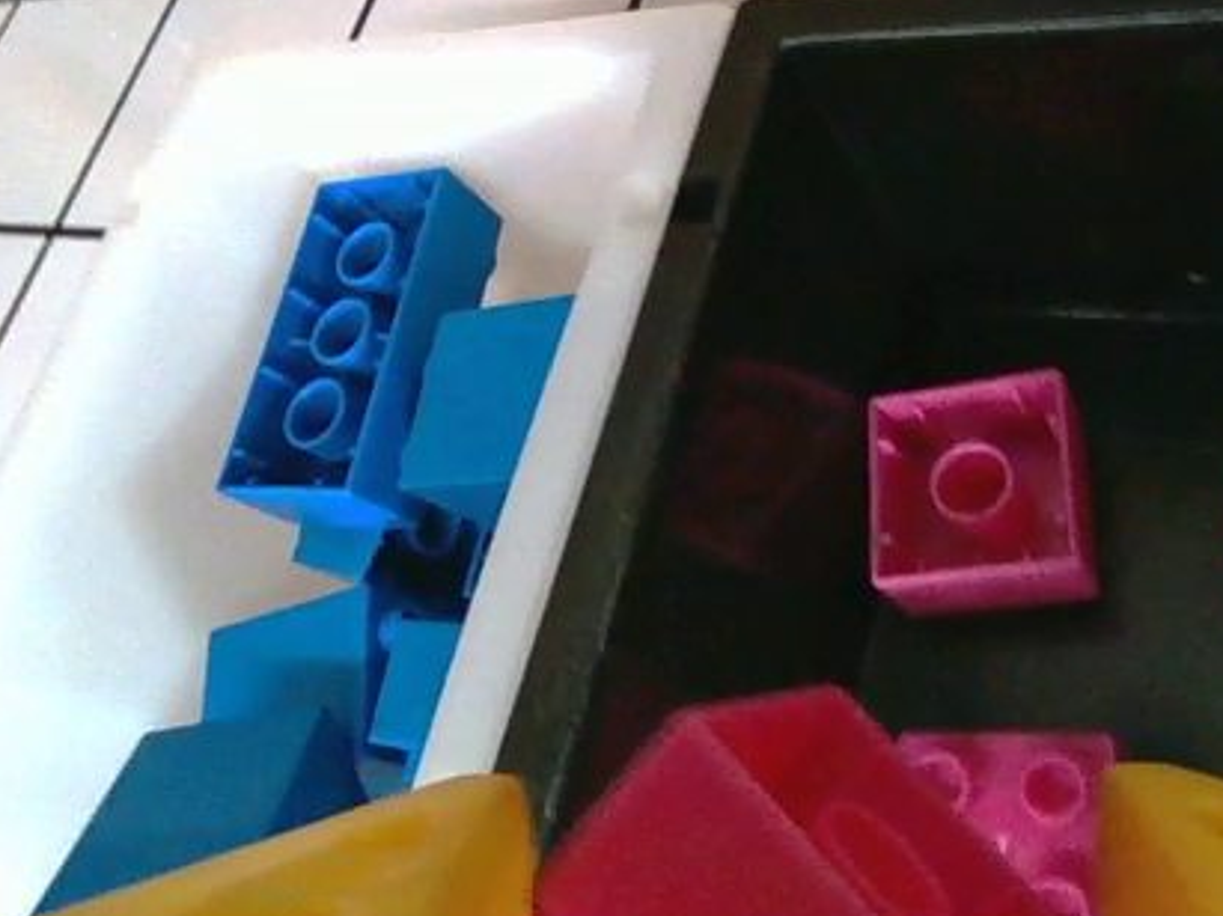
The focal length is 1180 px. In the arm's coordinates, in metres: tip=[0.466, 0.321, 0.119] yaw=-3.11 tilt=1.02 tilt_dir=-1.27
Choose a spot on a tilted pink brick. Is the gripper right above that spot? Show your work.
Tilted pink brick: at (784, 911)
Spot straight below the gripper: (807, 835)
Gap right in the picture ≈ 0.001 m
Gap up in the picture ≈ -0.006 m
Picture right, in the arm's axes = (cos(yaw), sin(yaw)) = (cos(-3.11), sin(-3.11)) = (-1.000, -0.032)
Picture up, in the arm's axes = (-sin(yaw), cos(yaw)) = (0.032, -1.000)
Move = gap right * picture right + gap up * picture up = 0.001 * (-1.000, -0.032) + (-0.006) * (0.032, -1.000) = (-0.001, 0.006) m
Target = tip + move = (0.466, 0.321) + (-0.001, 0.006) = (0.465, 0.327) m
Distance to move = sqrt((-0.001)^2 + 0.006^2) = 0.006 m
Lined up (within 0.02 m)? 0.006 < 0.02, so yes
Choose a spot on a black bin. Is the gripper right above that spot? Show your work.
Black bin: at (1200, 123)
Spot straight below the gripper: (807, 835)
Gap right in the picture ≈ 0.041 m
Gap up in the picture ≈ 0.090 m
Picture right, in the arm's axes = (cos(yaw), sin(yaw)) = (cos(-3.11), sin(-3.11)) = (-1.000, -0.032)
Picture up, in the arm's axes = (-sin(yaw), cos(yaw)) = (0.032, -1.000)
Move = gap right * picture right + gap up * picture up = 0.041 * (-1.000, -0.032) + 0.090 * (0.032, -1.000) = (-0.038, -0.091) m
Target = tip + move = (0.466, 0.321) + (-0.038, -0.091) = (0.428, 0.230) m
Distance to move = sqrt((-0.038)^2 + (-0.091)^2) = 0.099 m
Lined up (within 0.02 m)? 0.099 >= 0.02, so no
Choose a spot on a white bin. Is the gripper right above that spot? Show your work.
White bin: at (575, 93)
Spot straight below the gripper: (807, 835)
Gap right in the picture ≈ -0.047 m
Gap up in the picture ≈ 0.118 m
Picture right, in the arm's axes = (cos(yaw), sin(yaw)) = (cos(-3.11), sin(-3.11)) = (-1.000, -0.032)
Picture up, in the arm's axes = (-sin(yaw), cos(yaw)) = (0.032, -1.000)
Move = gap right * picture right + gap up * picture up = -0.047 * (-1.000, -0.032) + 0.118 * (0.032, -1.000) = (0.051, -0.116) m
Target = tip + move = (0.466, 0.321) + (0.051, -0.116) = (0.517, 0.205) m
Distance to move = sqrt(0.051^2 + (-0.116)^2) = 0.127 m
Lined up (within 0.02 m)? 0.127 >= 0.02, so no
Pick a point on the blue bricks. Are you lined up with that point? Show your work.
Blue bricks: at (352, 316)
Spot straight below the gripper: (807, 835)
Gap right in the picture ≈ -0.106 m
Gap up in the picture ≈ 0.102 m
Picture right, in the arm's axes = (cos(yaw), sin(yaw)) = (cos(-3.11), sin(-3.11)) = (-1.000, -0.032)
Picture up, in the arm's axes = (-sin(yaw), cos(yaw)) = (0.032, -1.000)
Move = gap right * picture right + gap up * picture up = -0.106 * (-1.000, -0.032) + 0.102 * (0.032, -1.000) = (0.109, -0.099) m
Target = tip + move = (0.466, 0.321) + (0.109, -0.099) = (0.575, 0.222) m
Distance to move = sqrt(0.109^2 + (-0.099)^2) = 0.147 m
Lined up (within 0.02 m)? 0.147 >= 0.02, so no
